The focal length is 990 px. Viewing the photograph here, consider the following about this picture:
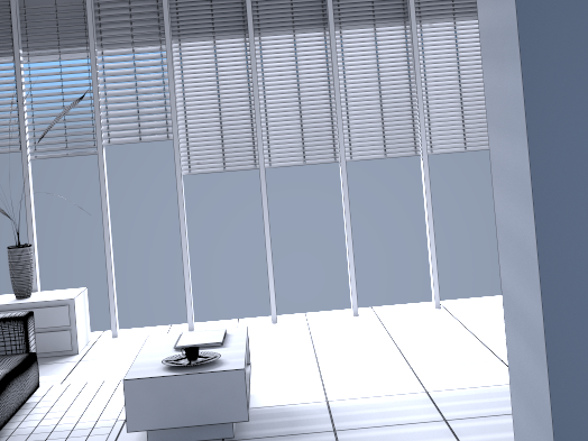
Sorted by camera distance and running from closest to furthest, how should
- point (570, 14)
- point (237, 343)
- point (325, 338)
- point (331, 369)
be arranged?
point (570, 14) → point (237, 343) → point (331, 369) → point (325, 338)

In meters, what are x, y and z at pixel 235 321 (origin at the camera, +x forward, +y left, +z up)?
(8.96, 0.52, -0.89)

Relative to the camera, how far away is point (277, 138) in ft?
28.6

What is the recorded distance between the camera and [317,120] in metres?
8.71

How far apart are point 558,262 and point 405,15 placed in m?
6.48

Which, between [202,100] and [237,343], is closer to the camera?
[237,343]

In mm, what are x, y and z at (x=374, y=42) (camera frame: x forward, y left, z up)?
(8687, -715, 1586)

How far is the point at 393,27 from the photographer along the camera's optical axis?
8686mm

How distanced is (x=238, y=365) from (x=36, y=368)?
1831 mm

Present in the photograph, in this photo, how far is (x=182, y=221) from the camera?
8.62m

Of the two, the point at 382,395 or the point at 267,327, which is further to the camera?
the point at 267,327

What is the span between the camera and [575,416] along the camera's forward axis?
2503 mm

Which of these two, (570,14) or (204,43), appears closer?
(570,14)

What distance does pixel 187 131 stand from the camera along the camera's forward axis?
8.68 meters

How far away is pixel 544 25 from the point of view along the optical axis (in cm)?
242

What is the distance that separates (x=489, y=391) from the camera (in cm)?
601

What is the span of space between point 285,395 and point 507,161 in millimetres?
4250

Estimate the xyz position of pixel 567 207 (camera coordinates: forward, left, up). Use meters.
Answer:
(2.46, -0.68, 0.03)

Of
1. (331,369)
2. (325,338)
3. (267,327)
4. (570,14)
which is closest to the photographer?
(570,14)

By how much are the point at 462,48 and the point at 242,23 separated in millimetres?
1977

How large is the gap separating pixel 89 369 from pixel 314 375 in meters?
1.82

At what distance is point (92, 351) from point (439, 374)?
3.06 metres

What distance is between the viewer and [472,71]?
28.7 ft
